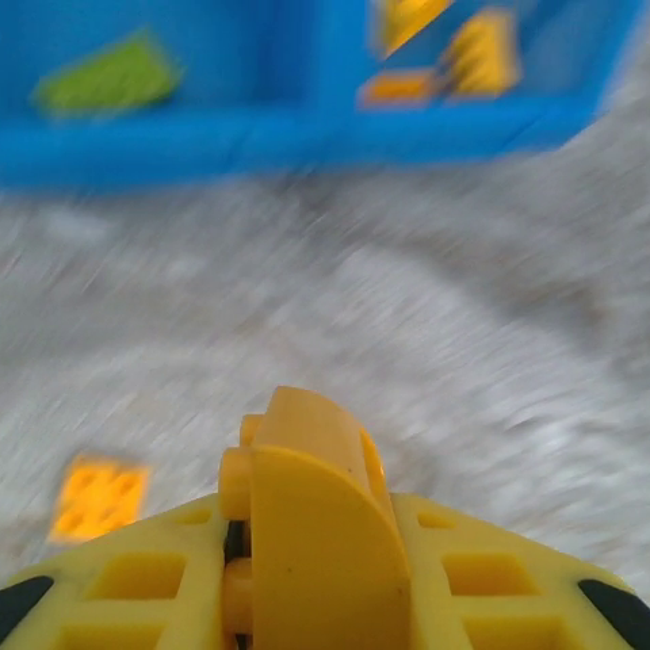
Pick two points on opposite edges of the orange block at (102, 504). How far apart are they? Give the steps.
Physical size ≈ 3.3 cm
Endpoints: (59, 494), (138, 514)
Apparent size = √((138 - 59)² + (514 - 494)²) = 81 px
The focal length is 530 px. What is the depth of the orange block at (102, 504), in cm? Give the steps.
Depth = focal length · physical size / apparent size = 530 · 3.3 / 81 = 21.6 cm
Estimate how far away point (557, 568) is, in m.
0.06
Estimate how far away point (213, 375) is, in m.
0.25
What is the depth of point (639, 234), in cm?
34.3
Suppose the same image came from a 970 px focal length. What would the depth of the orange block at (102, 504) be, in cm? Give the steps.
Depth = focal length · physical size / apparent size = 970 · 3.3 / 81 = 39.5 cm
